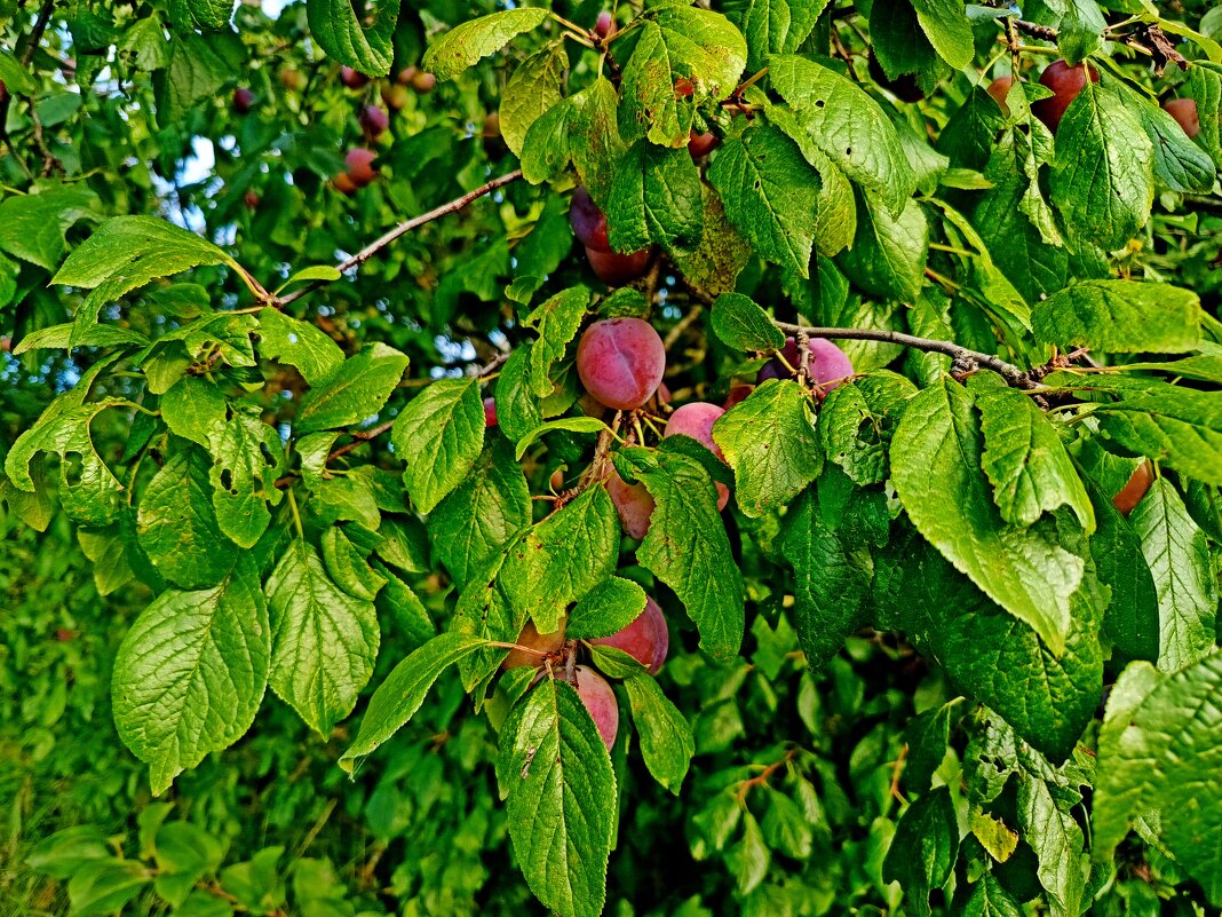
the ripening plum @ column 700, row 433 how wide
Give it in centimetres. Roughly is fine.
3 cm
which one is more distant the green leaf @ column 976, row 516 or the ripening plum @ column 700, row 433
The ripening plum
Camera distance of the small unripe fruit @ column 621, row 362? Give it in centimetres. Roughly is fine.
47 cm
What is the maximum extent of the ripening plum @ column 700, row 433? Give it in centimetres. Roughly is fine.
5 cm
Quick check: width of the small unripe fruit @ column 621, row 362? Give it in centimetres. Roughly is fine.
4 cm
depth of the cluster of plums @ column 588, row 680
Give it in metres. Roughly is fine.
0.43 m
